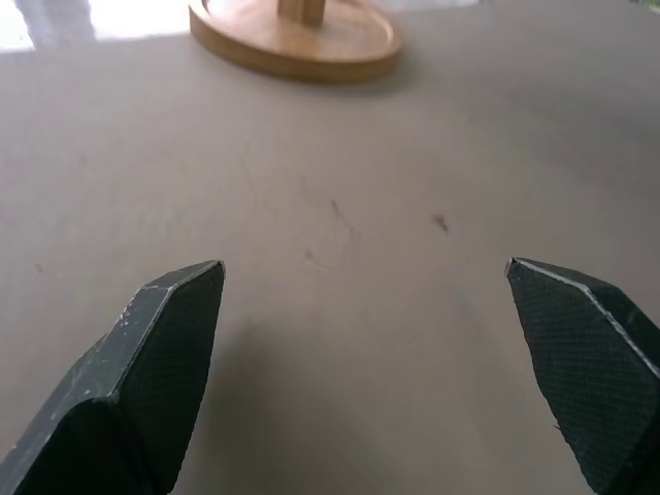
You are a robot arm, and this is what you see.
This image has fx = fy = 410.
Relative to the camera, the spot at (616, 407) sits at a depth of 65 millimetres.
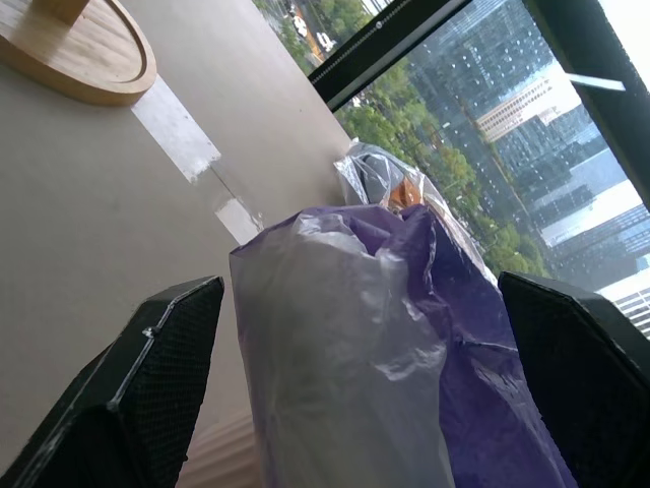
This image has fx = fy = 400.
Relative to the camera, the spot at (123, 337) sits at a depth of 67 millimetres.
